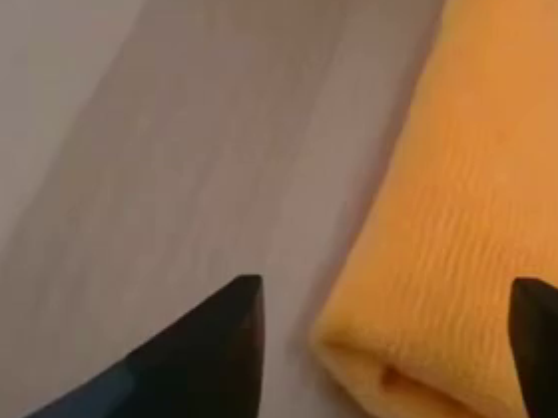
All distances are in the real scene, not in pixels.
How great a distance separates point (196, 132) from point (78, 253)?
0.124ft

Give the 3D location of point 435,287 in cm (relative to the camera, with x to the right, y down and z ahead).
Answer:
(3.3, 1.7, 13.5)

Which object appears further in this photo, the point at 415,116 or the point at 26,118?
the point at 415,116

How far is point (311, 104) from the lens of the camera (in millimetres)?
159

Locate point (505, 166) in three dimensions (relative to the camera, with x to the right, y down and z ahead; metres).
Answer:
(0.055, -0.010, 0.153)

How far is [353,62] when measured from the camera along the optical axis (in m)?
0.17

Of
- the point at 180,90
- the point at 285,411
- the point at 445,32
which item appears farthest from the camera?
the point at 445,32

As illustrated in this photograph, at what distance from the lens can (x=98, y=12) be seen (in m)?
0.15

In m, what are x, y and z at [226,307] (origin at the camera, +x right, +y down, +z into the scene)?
(-0.008, 0.014, 0.096)

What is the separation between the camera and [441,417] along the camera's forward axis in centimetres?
13.2

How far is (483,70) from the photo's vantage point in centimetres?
16.4

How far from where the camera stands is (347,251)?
0.15 meters

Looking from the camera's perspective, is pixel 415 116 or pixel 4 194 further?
pixel 415 116

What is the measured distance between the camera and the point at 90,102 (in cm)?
14.2

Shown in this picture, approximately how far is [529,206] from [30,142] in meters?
0.11

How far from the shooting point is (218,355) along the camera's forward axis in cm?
7.9

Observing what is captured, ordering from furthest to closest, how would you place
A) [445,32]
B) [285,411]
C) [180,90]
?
1. [445,32]
2. [180,90]
3. [285,411]

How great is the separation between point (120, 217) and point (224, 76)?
1.71 inches

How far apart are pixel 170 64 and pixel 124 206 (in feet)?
0.12

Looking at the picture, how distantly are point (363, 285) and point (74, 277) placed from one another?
0.190ft

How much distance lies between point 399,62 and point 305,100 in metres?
0.03

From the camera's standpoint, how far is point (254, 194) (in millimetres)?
145

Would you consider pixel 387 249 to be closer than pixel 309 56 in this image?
Yes
